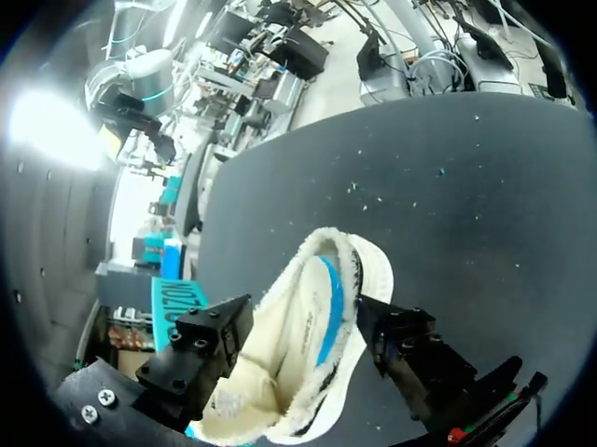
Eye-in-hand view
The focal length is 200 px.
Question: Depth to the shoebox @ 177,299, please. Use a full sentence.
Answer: The estimated depth of the shoebox @ 177,299 from the camera is 40.0 cm.

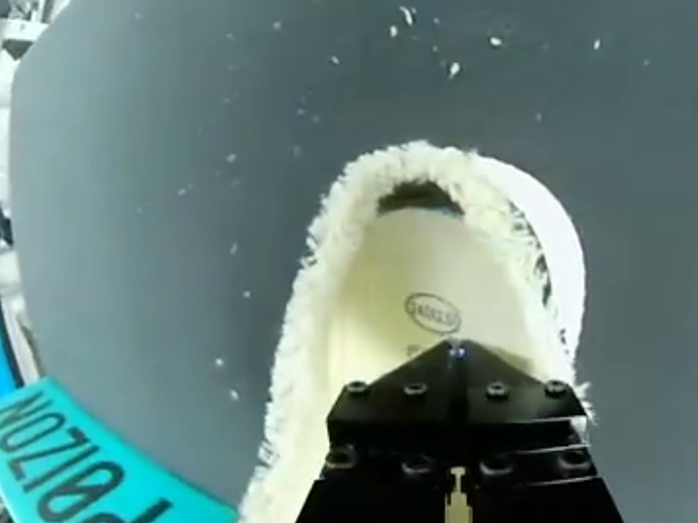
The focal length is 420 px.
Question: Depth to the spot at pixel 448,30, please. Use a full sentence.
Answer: The estimated depth of the spot at pixel 448,30 from the camera is 11.8 cm.

